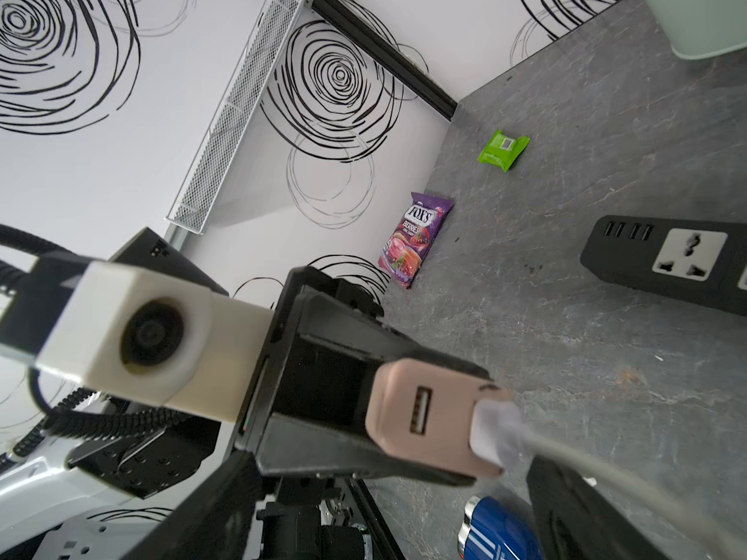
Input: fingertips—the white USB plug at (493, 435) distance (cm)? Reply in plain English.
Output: The Euclidean distance from the gripper fingertips to the white USB plug at (493, 435) is 2.9 cm.
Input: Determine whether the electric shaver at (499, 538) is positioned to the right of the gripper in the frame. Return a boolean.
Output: True
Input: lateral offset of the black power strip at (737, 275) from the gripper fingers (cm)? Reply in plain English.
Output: In the left-right direction, the black power strip at (737, 275) is displaced from the claw by 21.4 cm to the right.
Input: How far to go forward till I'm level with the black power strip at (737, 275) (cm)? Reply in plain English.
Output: Measured along the approach axis, the fingertips are short of the black power strip at (737, 275) by 12.4 cm.
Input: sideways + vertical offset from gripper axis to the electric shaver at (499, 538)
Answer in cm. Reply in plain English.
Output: The sideways and vertical offset from the gripper's axis to the electric shaver at (499, 538) is 8.4 cm to the right and 21.2 cm down.
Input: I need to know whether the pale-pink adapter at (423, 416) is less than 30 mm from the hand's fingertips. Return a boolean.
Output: True
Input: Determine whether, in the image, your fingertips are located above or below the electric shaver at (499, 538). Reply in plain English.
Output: The fingertips appear above the electric shaver at (499, 538) in the image.
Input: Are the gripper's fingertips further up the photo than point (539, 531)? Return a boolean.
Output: True.
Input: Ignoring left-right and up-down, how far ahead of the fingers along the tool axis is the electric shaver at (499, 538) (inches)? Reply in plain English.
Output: The remaining forward travel before the fingers are even with the electric shaver at (499, 538) is 3.5 in.
